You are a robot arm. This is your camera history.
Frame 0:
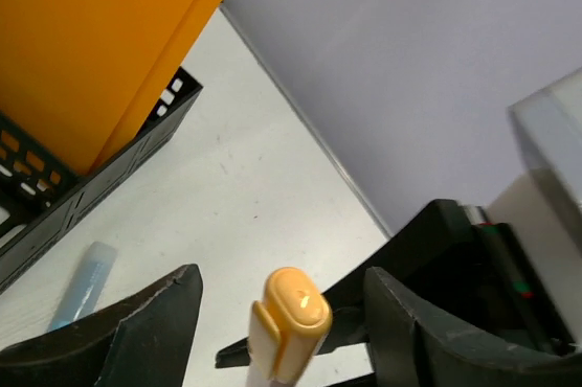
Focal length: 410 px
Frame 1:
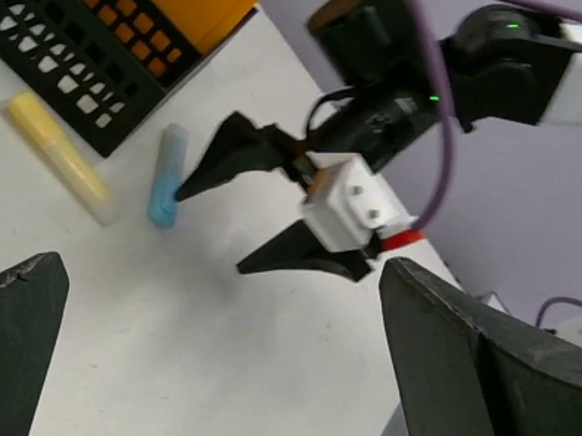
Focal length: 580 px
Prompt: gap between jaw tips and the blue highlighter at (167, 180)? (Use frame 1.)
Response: The gap from the gripper tips to the blue highlighter at (167, 180) is around 13.9 in.

